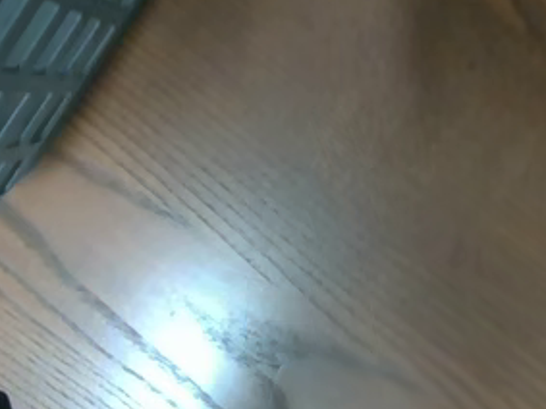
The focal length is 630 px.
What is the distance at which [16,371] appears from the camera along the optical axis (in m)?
0.359

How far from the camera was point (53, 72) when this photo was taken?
0.258m

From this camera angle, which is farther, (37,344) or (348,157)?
(37,344)

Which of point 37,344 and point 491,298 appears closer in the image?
point 491,298

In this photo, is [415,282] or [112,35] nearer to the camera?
[112,35]

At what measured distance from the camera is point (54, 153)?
1.127 ft

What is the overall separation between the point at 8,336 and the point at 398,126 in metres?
0.243

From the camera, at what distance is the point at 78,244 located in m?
0.347

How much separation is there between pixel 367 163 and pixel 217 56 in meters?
0.095

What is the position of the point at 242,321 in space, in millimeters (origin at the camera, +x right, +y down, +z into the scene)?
(-16, 63, 339)

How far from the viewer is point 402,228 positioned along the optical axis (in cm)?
32.3

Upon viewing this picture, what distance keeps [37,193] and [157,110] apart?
0.080m

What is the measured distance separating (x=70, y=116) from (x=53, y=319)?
0.366 feet

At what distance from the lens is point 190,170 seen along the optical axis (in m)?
0.335

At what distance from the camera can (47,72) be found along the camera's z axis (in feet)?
0.832

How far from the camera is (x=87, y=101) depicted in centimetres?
33.9

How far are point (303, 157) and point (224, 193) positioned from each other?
0.046m

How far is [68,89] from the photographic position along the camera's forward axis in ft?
0.959

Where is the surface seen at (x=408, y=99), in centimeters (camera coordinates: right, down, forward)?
(6.9, -5.4, 31.6)

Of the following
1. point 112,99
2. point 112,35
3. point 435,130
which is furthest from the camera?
point 112,99

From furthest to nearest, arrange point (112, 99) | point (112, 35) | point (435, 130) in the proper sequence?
1. point (112, 99)
2. point (435, 130)
3. point (112, 35)

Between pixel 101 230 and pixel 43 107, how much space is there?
0.088m

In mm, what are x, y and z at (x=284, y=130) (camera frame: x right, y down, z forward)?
(7, -39, 326)
